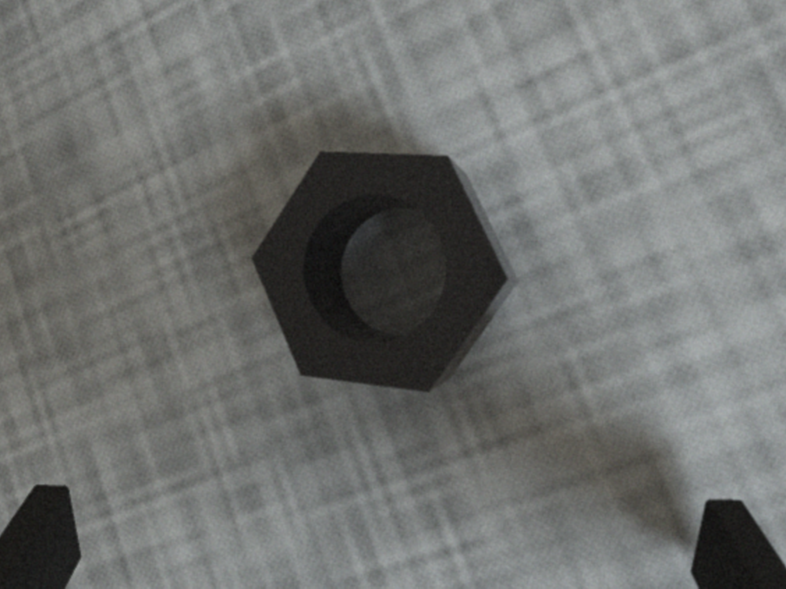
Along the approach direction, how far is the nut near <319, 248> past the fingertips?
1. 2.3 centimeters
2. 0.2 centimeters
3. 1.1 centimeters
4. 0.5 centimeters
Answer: 1
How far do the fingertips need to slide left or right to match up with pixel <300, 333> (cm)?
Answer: 1.2 centimeters to the left.
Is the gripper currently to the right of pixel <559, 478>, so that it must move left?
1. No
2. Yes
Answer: 1
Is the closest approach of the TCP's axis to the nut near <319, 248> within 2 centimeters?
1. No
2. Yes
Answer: 1
